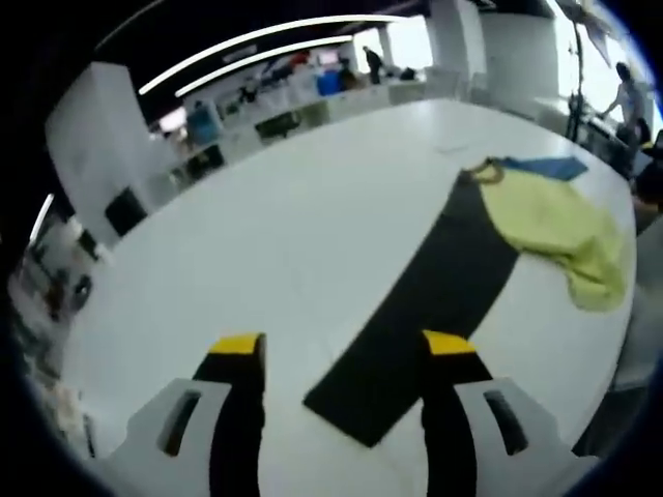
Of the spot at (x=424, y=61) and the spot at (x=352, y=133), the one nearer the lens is the spot at (x=352, y=133).
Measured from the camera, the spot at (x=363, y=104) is 6.9 ft away.
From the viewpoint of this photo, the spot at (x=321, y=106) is 6.9 ft away.
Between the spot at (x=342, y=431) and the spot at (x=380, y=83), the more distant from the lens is the spot at (x=380, y=83).
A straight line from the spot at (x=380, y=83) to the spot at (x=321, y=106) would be 2.7 ft long.
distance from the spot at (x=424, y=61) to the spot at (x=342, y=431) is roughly 19.6 ft
